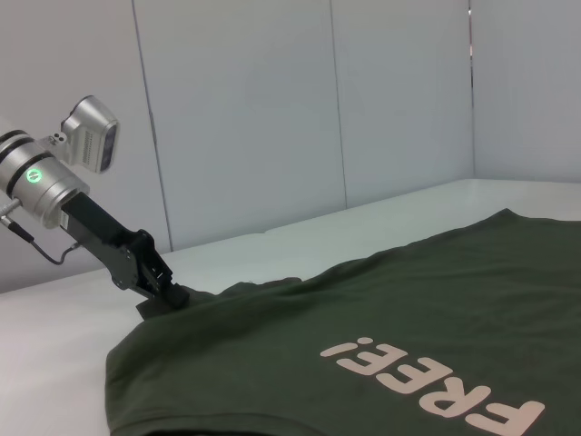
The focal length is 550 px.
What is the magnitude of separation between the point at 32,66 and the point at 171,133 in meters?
0.221

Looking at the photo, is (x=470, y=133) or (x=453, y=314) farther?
(x=470, y=133)

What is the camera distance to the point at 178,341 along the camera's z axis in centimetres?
49.3

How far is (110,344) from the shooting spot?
0.547 metres

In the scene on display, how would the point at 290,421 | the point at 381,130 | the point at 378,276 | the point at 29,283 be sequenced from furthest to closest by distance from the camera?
the point at 381,130 → the point at 29,283 → the point at 378,276 → the point at 290,421

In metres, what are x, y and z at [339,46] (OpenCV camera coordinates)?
(0.084, -0.339, 1.078)

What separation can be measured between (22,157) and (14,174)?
1.9cm

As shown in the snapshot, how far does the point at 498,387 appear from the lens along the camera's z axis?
0.382m

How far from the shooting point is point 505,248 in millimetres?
714

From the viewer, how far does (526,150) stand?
3.903 ft

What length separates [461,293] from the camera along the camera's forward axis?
1.858 feet

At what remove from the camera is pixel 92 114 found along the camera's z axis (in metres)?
0.579

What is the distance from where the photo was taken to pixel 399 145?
3.922ft

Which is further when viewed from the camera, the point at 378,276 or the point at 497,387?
the point at 378,276

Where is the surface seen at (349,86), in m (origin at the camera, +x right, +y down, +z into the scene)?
(0.108, -0.267, 1.105)

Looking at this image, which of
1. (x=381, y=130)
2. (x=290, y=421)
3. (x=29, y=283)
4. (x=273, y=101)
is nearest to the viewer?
(x=290, y=421)

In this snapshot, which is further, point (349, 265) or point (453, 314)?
point (349, 265)

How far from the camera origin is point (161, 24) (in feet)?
2.890

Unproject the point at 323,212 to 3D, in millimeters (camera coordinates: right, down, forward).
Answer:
(55, -16, 1104)

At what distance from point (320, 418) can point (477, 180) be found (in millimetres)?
1019

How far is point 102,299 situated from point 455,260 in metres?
0.444

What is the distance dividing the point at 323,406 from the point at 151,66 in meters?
0.671

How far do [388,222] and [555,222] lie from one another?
0.851 feet
